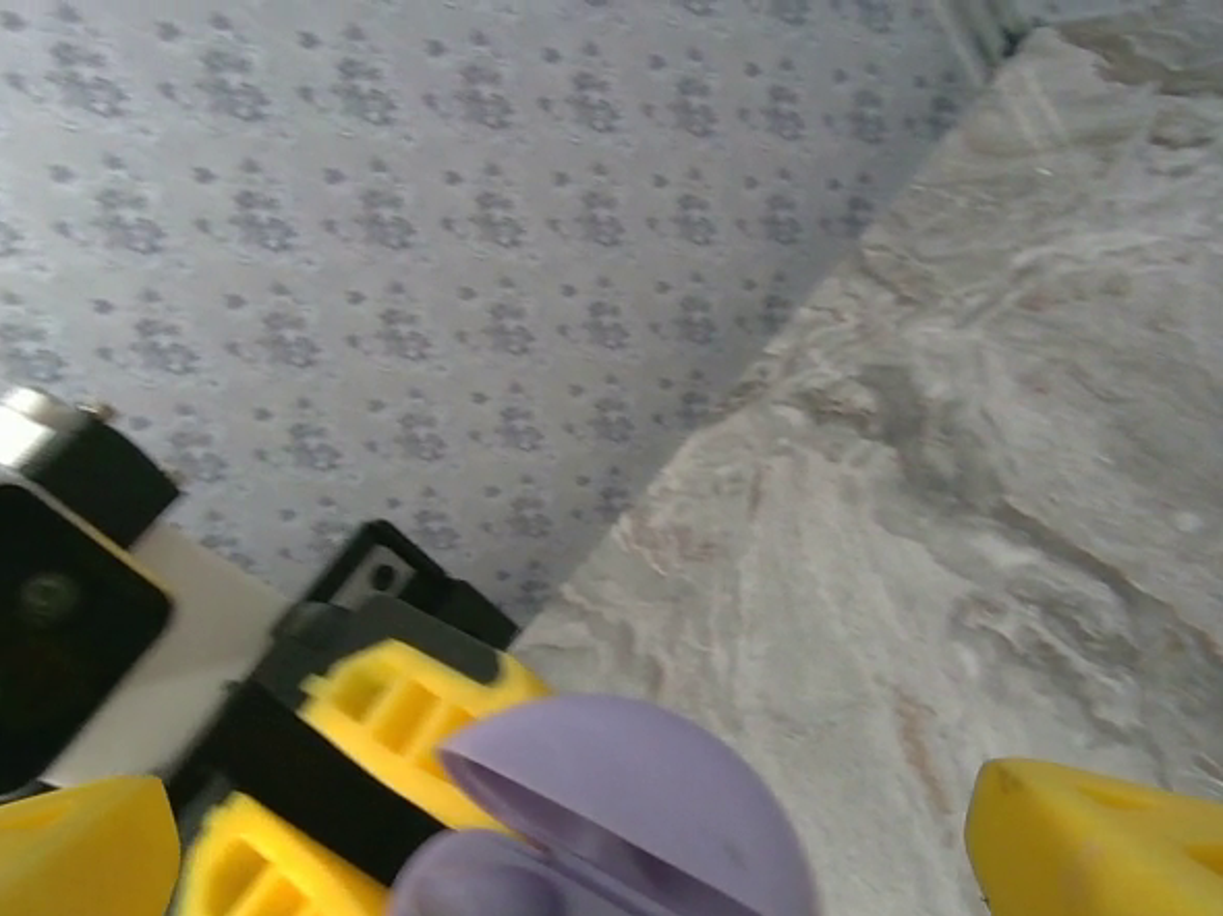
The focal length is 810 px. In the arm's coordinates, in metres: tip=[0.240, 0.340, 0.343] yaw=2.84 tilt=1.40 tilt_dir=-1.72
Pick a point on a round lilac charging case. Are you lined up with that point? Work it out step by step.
Round lilac charging case: at (658, 854)
Spot straight below the gripper: (572, 803)
Gap right in the image: about 0.014 m
Gap up in the image: about -0.012 m
Image right, in the arm's axes = (cos(yaw), sin(yaw)) = (cos(2.84), sin(2.84)) = (-0.955, 0.297)
Image up, in the arm's axes = (-sin(yaw), cos(yaw)) = (-0.297, -0.955)
Move = gap right * image right + gap up * image up = 0.014 * (-0.955, 0.297) + (-0.012) * (-0.297, -0.955) = (-0.010, 0.016) m
Goal = tip + move = (0.240, 0.340) + (-0.010, 0.016) = (0.230, 0.356) m
Distance to move = sqrt((-0.010)^2 + 0.016^2) = 0.019 m
Lined up (within 0.02 m)? 0.019 < 0.02, so yes
